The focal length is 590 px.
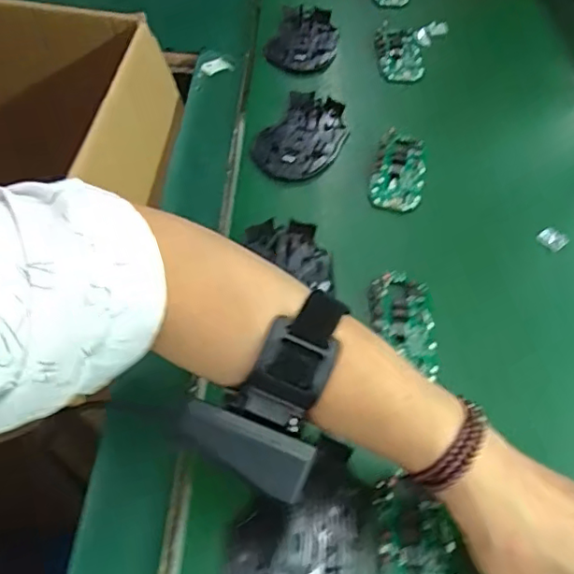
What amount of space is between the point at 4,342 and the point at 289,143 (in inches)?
14.10

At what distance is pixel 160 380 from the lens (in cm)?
33.5

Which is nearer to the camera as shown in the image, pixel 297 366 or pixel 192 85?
pixel 297 366

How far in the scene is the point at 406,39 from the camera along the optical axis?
627 millimetres

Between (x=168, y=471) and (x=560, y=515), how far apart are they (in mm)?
209

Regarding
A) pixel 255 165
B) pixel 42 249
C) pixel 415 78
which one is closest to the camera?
pixel 42 249

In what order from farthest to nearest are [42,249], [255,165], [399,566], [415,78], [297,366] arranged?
[415,78]
[255,165]
[399,566]
[297,366]
[42,249]

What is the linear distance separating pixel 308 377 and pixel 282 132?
0.320 m

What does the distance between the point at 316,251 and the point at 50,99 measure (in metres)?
0.339

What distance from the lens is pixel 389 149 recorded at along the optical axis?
53.1 centimetres

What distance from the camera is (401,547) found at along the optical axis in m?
0.338

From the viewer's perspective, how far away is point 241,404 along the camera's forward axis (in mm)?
299

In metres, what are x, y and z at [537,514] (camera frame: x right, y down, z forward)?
(0.117, 0.106, 0.274)

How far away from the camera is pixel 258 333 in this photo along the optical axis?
283 mm

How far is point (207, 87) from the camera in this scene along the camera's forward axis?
0.568 metres

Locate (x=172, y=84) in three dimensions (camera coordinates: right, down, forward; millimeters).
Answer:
(-104, -184, 534)

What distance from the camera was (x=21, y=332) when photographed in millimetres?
232

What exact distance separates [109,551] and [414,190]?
36.2 cm

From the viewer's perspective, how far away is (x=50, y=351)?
0.797ft

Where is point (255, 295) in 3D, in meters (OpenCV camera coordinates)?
(-0.016, 0.004, 0.292)

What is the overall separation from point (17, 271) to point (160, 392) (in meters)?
0.129

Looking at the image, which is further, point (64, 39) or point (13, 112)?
point (13, 112)

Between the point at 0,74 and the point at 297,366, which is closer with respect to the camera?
the point at 297,366
